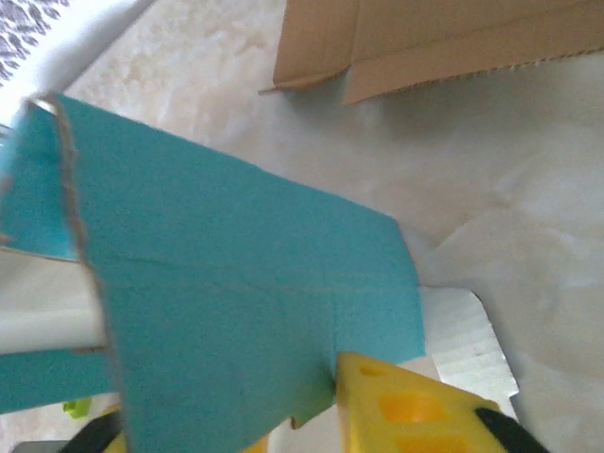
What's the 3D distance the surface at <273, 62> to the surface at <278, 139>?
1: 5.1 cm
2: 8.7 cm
1: 5.1 cm
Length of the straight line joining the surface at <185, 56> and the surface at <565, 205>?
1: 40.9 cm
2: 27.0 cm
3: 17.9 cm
2: 27.0 cm
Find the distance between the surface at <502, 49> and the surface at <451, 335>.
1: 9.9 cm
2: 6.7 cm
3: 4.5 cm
1: 9.9 cm
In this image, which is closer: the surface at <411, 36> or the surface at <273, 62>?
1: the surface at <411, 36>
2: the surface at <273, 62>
1: the surface at <411, 36>
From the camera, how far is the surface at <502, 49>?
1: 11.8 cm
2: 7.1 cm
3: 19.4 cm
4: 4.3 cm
1: 11.8 cm
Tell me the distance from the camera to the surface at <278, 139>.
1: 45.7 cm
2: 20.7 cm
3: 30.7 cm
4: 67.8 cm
2: 20.7 cm
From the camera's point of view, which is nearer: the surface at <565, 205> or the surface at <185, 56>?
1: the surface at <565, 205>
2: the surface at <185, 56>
1: the surface at <565, 205>
